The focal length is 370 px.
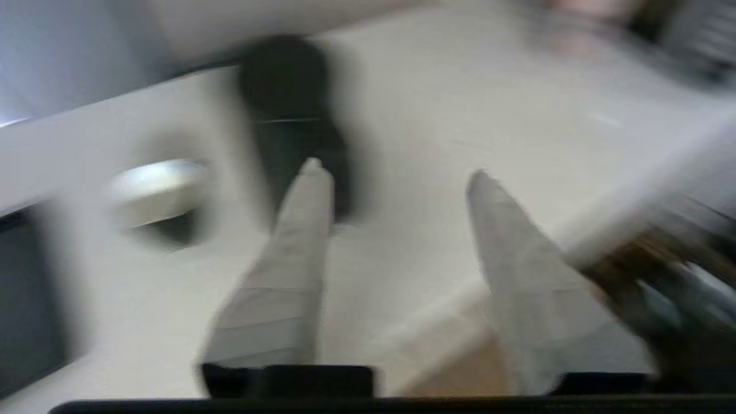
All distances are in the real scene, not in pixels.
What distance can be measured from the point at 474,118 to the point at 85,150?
65.5 cm

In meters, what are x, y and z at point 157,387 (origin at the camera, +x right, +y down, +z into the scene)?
(-0.237, 0.199, 0.408)

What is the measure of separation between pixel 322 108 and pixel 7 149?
58.6 cm

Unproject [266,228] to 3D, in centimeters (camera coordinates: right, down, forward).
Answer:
(-14.7, 2.8, 52.4)

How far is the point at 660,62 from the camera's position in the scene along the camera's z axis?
78.0cm

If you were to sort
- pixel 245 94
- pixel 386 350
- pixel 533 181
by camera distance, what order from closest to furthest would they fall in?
pixel 245 94, pixel 386 350, pixel 533 181

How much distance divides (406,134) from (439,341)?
344mm

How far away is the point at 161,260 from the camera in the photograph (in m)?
0.490

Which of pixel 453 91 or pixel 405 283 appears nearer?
pixel 405 283

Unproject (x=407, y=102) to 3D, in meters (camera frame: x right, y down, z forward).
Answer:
(0.069, -0.196, 0.681)

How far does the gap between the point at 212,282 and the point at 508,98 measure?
1.988ft

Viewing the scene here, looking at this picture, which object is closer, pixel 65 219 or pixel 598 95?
pixel 65 219

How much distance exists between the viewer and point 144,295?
1.523ft

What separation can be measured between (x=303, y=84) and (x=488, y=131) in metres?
0.404

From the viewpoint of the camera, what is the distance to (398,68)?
0.734m

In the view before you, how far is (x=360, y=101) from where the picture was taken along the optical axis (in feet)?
2.218

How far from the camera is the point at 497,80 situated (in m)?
0.735

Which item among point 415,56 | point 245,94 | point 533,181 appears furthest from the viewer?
point 415,56

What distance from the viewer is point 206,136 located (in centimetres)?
61.3

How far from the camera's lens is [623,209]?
22.85 inches

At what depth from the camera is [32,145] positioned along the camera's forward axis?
0.588 metres

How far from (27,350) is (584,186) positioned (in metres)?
0.790

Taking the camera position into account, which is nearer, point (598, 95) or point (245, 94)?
point (245, 94)
